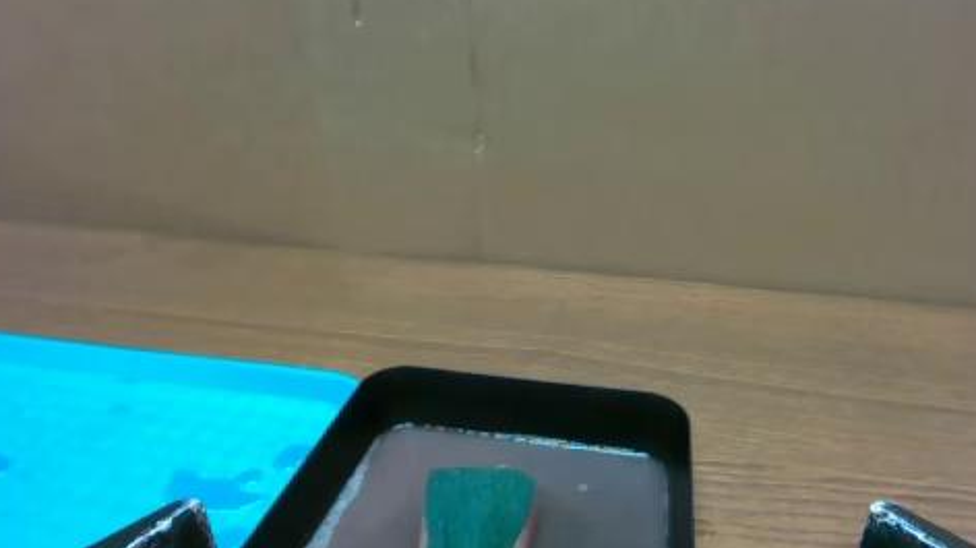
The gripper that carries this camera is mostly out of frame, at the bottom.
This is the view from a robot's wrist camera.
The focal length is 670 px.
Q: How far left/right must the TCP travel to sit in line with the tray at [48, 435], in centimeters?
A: Probably 29.2 centimetres to the left.
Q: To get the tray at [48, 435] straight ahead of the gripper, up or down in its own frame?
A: You'd move down.
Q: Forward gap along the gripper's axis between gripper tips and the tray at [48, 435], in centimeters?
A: 25.3 centimetres.
